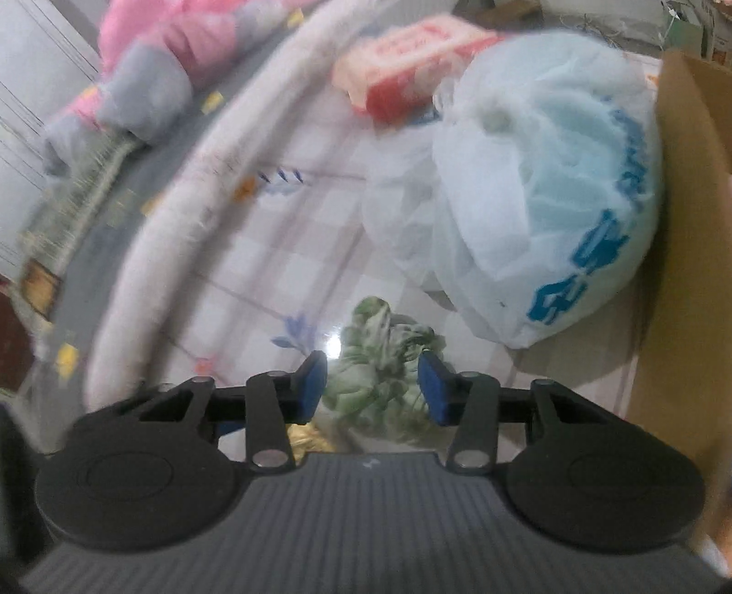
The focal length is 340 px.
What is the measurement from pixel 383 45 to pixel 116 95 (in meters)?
0.461

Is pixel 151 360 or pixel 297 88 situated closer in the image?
pixel 151 360

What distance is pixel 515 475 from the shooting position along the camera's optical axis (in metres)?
0.051

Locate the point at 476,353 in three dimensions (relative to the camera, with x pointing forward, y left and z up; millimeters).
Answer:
(208, -66, -46)

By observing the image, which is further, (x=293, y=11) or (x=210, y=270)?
(x=293, y=11)

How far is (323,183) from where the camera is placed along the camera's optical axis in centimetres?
32.7

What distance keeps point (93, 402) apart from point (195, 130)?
0.399 m

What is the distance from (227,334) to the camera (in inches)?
11.36

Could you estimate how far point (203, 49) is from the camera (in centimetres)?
45.4

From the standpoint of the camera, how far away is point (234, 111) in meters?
0.347

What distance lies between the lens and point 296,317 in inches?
10.71

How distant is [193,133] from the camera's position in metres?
0.428

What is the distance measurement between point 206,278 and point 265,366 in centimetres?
12.8

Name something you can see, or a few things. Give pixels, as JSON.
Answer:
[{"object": "cloth", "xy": [380, 366]}, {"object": "big white plastic bag", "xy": [540, 183]}, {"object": "brown cardboard box", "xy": [686, 229]}]

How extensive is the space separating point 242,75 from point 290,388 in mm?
562

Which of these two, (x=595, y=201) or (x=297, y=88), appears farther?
(x=297, y=88)

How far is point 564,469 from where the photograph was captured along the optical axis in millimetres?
49

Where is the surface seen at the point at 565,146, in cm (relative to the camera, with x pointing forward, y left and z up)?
(12.7, -8.6, 6.1)
